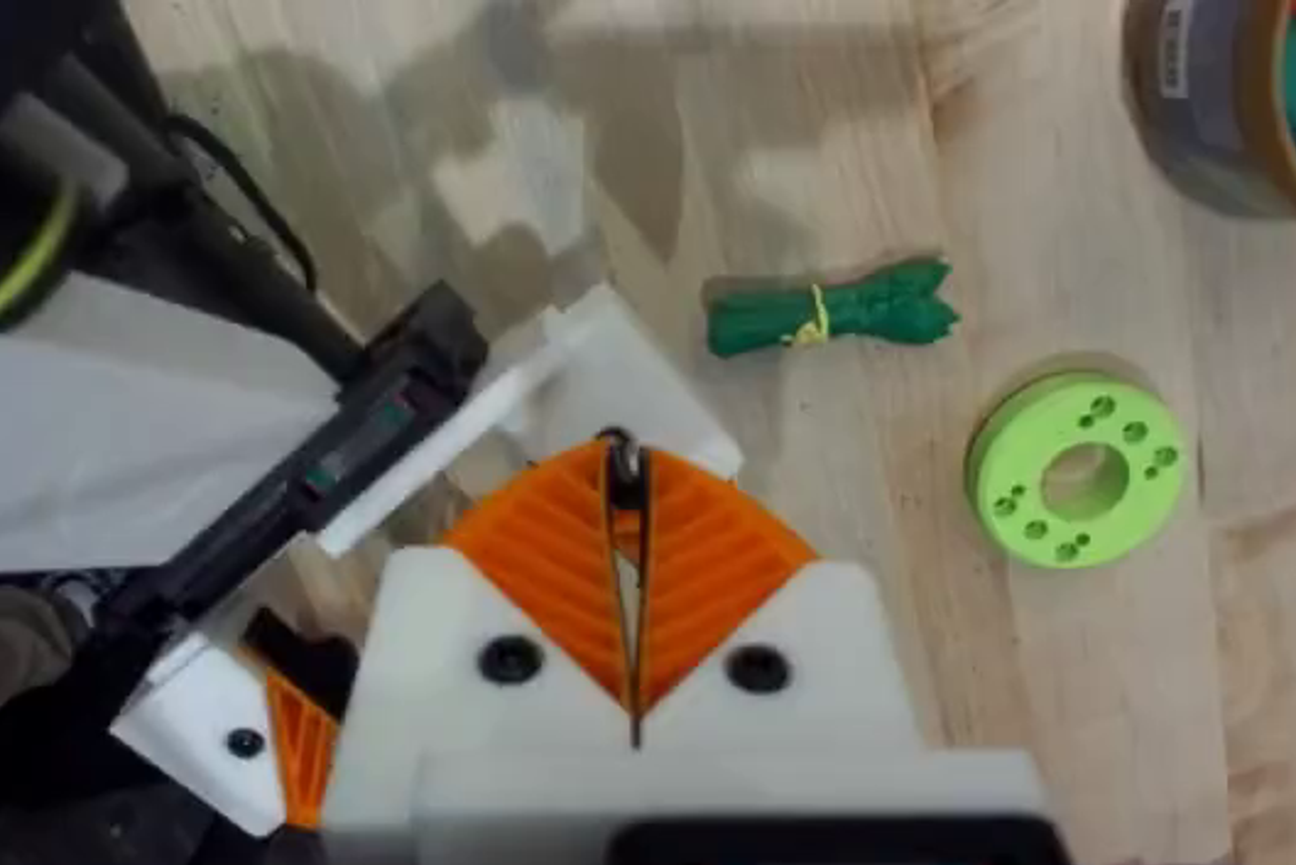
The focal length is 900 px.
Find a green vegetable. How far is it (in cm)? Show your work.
Position in the image: (834, 312)
Endpoints: (710, 341), (939, 298)
Size in the image = √((939 − 710)² + (341 − 298)²) = 233 px
True size ≈ 9.2 cm
Distance from the camera = focal length × true size ÷ size in the image = 900 × 9.2 ÷ 233 = 35.5 cm
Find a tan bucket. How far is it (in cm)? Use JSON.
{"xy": [1253, 99], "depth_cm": 26.7}
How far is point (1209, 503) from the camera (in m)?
0.410
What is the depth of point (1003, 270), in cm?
37.3
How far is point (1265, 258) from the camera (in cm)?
37.0
